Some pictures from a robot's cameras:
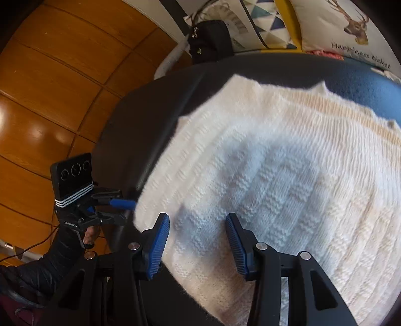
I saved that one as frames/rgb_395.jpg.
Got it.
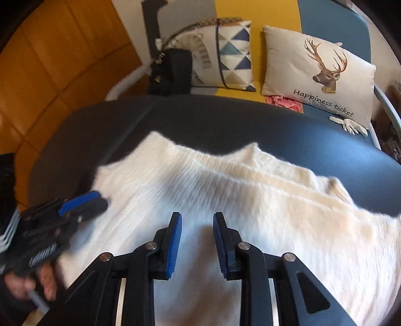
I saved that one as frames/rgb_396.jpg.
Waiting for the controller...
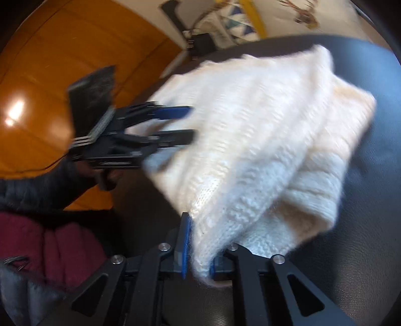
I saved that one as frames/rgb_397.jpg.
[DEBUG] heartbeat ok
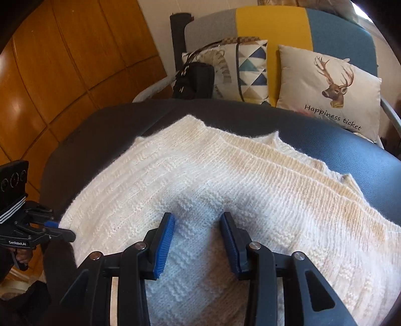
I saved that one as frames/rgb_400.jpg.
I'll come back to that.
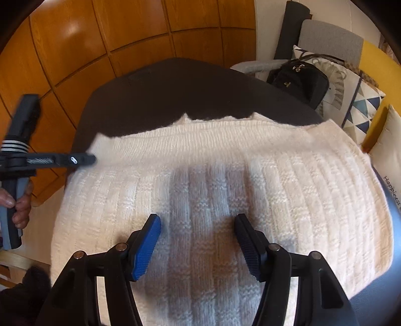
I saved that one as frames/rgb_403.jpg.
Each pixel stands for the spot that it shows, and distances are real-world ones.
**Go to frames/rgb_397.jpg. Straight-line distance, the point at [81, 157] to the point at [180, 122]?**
6.4 inches

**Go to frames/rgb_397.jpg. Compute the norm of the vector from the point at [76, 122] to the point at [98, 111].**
1.3 inches

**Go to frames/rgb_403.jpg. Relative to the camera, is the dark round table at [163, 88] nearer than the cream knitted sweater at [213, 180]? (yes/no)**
No

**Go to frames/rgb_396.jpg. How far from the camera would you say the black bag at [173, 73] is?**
19.6 inches

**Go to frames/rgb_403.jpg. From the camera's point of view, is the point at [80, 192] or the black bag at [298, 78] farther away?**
The black bag at [298, 78]

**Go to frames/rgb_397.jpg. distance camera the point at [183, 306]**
5.9 inches

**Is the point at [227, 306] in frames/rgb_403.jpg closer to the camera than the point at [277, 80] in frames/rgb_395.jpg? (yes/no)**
Yes

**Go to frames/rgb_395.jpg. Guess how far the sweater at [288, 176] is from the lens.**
4.7 inches

